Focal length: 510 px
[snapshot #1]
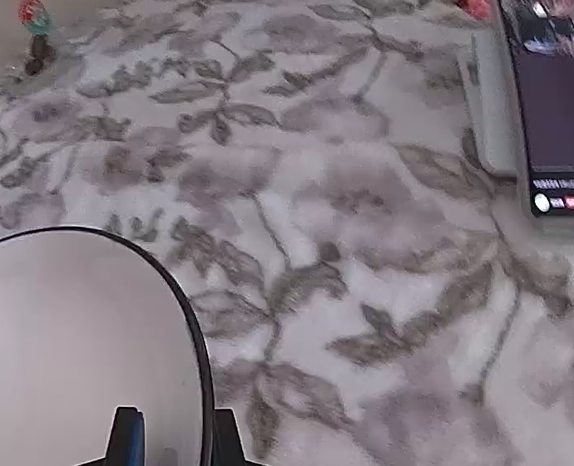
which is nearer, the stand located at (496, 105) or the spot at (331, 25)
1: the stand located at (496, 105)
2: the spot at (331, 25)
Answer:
1
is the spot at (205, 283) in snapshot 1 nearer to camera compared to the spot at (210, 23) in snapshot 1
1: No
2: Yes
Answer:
2
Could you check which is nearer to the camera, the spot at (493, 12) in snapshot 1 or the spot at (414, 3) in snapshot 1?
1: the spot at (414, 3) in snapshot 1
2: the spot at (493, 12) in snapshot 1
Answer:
2
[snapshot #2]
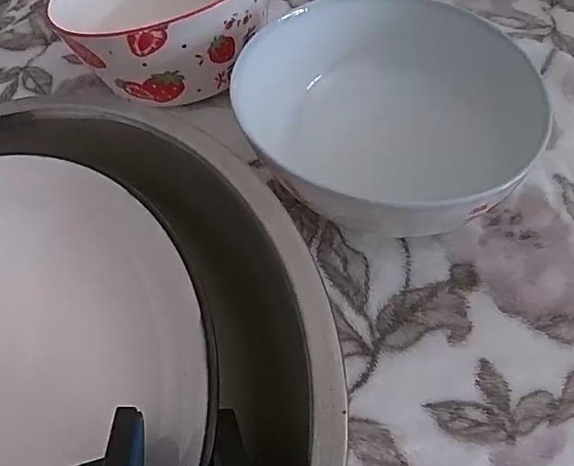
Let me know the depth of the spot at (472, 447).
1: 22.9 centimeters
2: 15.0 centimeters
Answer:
2
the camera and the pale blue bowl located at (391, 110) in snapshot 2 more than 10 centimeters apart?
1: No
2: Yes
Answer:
2
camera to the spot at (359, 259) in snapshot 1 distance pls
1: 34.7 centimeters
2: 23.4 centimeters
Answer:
2
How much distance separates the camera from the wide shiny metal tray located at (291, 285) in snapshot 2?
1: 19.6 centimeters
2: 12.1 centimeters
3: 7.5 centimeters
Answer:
2
